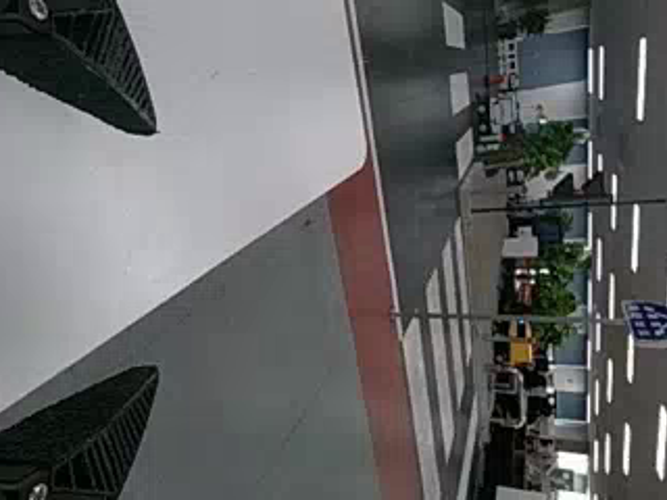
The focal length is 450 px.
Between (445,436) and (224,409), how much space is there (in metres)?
4.08

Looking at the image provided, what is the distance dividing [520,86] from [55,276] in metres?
14.49

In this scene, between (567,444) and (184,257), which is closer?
(184,257)

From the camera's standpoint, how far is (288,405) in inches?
81.14

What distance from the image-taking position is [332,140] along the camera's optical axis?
55.3cm

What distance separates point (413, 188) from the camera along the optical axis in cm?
419.6

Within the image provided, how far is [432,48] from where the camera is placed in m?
5.22

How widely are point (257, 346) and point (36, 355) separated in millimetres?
1662

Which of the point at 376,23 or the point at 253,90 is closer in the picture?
the point at 253,90

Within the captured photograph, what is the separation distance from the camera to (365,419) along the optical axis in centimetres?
292.6

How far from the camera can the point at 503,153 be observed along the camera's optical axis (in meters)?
8.49

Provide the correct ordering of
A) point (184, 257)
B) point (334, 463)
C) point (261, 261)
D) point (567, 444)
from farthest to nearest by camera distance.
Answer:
point (567, 444), point (334, 463), point (261, 261), point (184, 257)

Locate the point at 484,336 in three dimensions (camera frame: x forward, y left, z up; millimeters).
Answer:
(8093, -2718, -1552)

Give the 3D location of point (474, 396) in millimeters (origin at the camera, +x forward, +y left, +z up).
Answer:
(7118, -2227, -2322)

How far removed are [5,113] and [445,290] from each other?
5377mm

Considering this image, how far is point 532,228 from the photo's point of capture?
1285.7cm

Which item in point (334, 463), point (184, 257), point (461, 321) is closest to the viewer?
point (184, 257)

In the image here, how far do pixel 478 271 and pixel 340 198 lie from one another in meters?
5.75

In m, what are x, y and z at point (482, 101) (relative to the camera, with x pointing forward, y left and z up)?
(9.485, -3.154, 3.154)

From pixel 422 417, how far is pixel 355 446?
1.67 meters

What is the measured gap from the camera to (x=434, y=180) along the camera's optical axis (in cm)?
505.4

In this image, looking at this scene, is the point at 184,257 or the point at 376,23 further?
the point at 376,23

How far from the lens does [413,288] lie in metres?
4.06
